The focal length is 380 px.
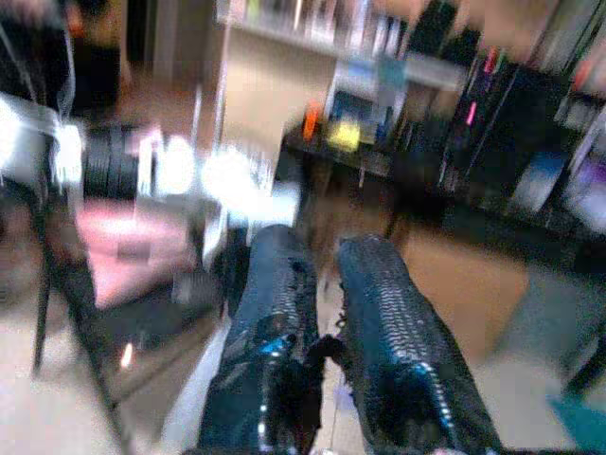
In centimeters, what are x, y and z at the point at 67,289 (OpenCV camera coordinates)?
(-55.0, 15.3, 88.5)

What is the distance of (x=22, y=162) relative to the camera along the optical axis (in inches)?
12.12

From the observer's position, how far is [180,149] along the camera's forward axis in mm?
352

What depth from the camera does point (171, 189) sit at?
33.7cm

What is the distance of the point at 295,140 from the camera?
1239 millimetres

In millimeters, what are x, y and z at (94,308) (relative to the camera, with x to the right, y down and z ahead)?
(-488, 197, 884)

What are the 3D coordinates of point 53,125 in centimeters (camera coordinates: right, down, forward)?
(-22.0, -8.7, 33.3)

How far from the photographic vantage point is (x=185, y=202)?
0.34m

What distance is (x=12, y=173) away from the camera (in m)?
0.30

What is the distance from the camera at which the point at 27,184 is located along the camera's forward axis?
0.31 metres

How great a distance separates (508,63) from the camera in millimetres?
1087

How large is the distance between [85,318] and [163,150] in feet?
2.29

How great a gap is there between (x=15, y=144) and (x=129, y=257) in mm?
641

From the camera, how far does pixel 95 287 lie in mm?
915
